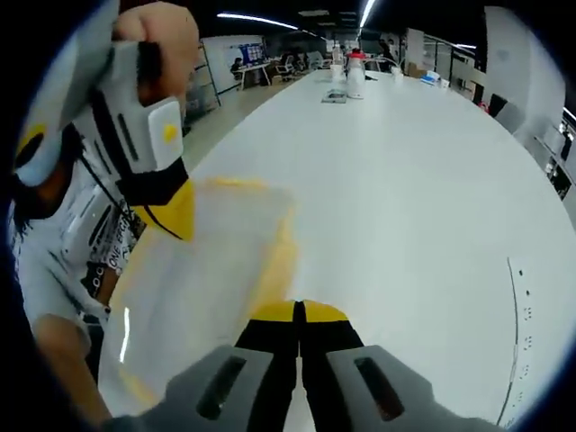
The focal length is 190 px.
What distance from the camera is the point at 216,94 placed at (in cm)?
344.3

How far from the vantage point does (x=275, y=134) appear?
386 mm

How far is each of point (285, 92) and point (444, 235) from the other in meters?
0.79

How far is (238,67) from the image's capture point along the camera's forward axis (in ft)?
12.77

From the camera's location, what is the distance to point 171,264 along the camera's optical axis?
0.20 m

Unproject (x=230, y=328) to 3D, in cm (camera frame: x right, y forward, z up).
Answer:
(-6.5, 15.0, -10.3)

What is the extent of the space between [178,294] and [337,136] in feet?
1.23

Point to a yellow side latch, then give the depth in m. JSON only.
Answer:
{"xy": [281, 256], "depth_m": 0.195}

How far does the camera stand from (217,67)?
340.5cm

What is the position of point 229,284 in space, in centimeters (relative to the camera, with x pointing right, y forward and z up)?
(-7.2, 18.0, -6.8)

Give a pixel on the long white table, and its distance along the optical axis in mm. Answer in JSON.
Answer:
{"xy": [405, 180], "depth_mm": 248}

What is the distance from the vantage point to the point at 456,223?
0.19 meters

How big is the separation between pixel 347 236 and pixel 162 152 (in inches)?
7.24

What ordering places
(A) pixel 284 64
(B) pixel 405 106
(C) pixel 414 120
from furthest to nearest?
1. (A) pixel 284 64
2. (B) pixel 405 106
3. (C) pixel 414 120

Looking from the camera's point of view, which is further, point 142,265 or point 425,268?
point 142,265

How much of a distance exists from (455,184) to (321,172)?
229 millimetres

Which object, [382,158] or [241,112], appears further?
[241,112]

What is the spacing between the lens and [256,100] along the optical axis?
3203 mm

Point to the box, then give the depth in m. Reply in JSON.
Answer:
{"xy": [198, 288], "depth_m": 0.179}

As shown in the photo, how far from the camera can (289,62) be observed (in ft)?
11.91
